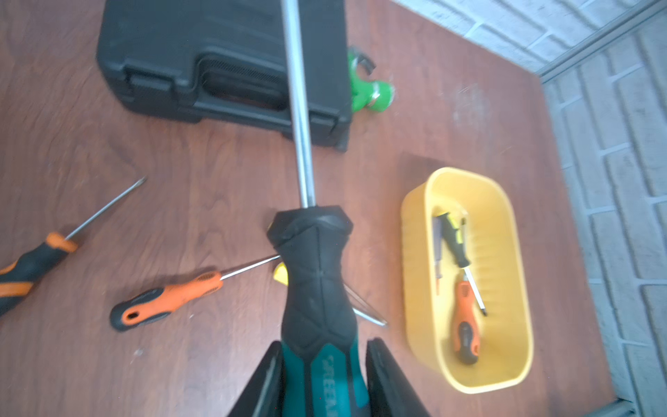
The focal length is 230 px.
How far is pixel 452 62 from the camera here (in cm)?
47.5

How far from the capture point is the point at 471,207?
382 mm

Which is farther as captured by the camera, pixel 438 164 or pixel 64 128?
pixel 438 164

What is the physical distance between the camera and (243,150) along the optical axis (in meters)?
0.276

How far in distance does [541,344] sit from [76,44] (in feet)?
2.447

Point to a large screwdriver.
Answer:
(313,275)

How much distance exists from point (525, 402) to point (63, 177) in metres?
0.646

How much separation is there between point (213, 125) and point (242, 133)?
0.031m

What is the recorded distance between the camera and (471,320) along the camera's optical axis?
32.0cm

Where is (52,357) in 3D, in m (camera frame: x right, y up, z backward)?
(-0.219, -0.105, -0.184)

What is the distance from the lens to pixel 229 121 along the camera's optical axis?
0.250 metres

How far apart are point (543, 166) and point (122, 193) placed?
0.752m

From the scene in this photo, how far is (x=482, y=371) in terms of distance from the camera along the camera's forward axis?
299mm

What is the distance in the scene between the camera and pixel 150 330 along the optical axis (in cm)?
21.1

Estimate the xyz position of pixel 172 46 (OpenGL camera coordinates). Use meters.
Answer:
(-0.136, 0.138, -0.204)

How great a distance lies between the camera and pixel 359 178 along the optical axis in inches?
13.00

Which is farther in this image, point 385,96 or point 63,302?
point 385,96

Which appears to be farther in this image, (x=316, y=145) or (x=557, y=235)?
(x=557, y=235)
